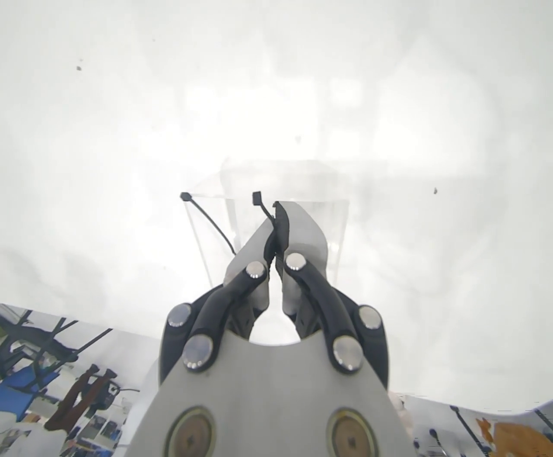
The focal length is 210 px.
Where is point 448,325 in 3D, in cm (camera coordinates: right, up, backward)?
(15.6, -9.9, -18.2)

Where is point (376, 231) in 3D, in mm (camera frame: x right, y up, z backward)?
(72, -10, -147)

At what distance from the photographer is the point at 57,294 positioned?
1.007 feet

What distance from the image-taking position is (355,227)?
0.487ft

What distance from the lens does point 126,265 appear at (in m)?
0.231

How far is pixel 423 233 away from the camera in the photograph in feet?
0.463

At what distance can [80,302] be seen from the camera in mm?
306

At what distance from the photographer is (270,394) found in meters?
0.051

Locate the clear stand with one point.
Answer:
[302, 186]

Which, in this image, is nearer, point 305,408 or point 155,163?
point 305,408

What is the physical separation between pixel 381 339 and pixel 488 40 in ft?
0.445

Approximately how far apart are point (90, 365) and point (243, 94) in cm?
484.5

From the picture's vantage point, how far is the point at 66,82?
0.130m

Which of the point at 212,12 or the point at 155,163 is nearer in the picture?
the point at 212,12

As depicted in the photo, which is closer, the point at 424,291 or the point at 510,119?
the point at 510,119

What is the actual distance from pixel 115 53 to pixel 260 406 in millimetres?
189

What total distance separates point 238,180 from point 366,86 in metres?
0.096

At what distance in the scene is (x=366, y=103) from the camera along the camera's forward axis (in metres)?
0.107
